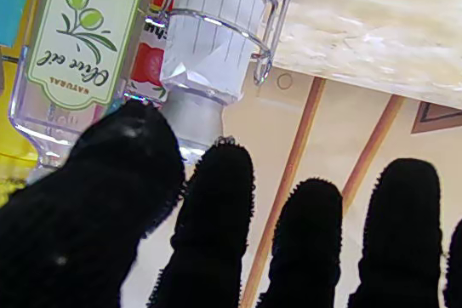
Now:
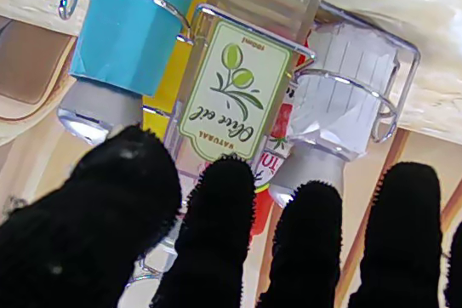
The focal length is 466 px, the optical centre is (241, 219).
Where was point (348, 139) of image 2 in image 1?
[218, 80]
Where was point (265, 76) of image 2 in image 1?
[115, 15]
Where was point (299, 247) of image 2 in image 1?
on the gripper
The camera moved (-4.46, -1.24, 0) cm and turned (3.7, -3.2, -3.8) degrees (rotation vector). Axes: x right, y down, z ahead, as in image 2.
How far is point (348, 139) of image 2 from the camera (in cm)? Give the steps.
Same point in image 1: (218, 80)
Lens distortion: small
Without the rotation = (218, 80) rotated by (-3.7, 3.2, 3.8) degrees = (252, 112)
Disparity in x = 252 - 348 = -96 px
Pixels from centre = 252 - 241 = 11 px
Depth = (focal length × move right - pixels from centre × move ahead) / disparity = (466 × (-4.46) - 11 × 0) / (-96) = (-2078.36 - 0) / (-96) = -2078.36 / (-96) = 21.6 cm
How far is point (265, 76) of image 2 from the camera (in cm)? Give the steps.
Same point in image 1: (115, 15)
Lens distortion: small
Without the rotation = (115, 15) rotated by (-3.7, 3.2, 3.8) degrees = (158, 45)
Disparity in x = 158 - 265 = -107 px
Pixels from centre = 158 - 241 = -83 px
Depth = (focal length × move right - pixels from centre × move ahead) / disparity = (466 × (-4.46) - (-83) × 0) / (-107) = (-2078.36 - 0) / (-107) = -2078.36 / (-107) = 19.4 cm
